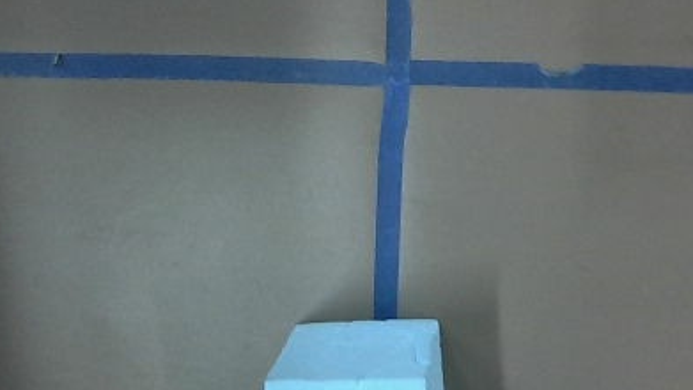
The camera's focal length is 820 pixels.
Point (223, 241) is 0.0 cm above the table.
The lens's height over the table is 32.1 cm.
